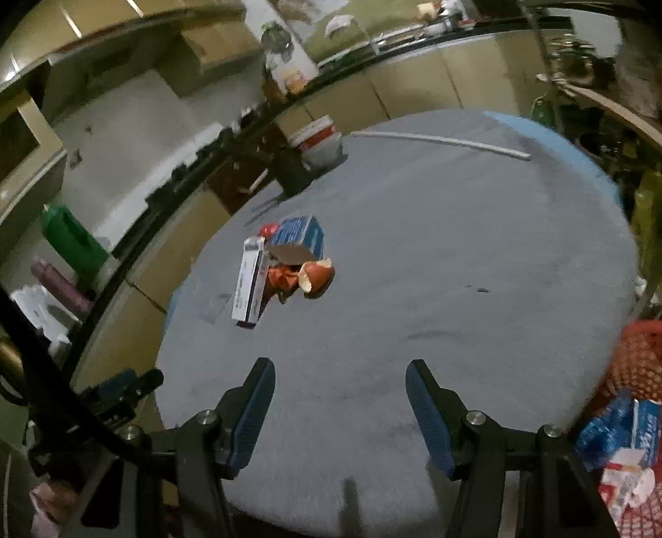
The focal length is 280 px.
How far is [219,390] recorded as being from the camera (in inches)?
12.26

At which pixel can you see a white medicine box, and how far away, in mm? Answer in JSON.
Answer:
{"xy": [250, 283], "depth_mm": 375}

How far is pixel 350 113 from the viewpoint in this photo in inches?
57.04

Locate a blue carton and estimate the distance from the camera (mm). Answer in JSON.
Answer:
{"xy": [300, 238], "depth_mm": 373}

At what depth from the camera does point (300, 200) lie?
58.0 centimetres

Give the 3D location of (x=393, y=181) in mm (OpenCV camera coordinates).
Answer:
(102, -145, 435)

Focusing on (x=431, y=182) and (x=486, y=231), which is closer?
(x=486, y=231)

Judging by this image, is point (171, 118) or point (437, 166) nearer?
point (437, 166)

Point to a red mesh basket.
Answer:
(648,379)

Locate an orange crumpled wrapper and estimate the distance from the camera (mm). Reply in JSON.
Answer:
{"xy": [283, 278], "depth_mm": 361}

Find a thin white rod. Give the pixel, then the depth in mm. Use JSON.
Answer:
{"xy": [445, 141], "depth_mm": 443}

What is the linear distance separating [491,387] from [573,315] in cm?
9.2

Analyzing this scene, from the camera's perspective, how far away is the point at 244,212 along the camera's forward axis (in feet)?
2.451

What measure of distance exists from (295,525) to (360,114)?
1716 mm

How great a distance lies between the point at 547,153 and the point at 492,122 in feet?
0.645

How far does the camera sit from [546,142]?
0.291 metres

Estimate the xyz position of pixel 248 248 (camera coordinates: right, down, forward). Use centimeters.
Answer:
(-12.3, -3.1, 40.2)

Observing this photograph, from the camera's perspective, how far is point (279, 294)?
1.256ft

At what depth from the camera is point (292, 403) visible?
24.7cm

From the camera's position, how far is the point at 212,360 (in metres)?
0.363

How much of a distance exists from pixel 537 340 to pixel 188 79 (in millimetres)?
1916

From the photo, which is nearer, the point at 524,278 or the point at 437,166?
the point at 524,278
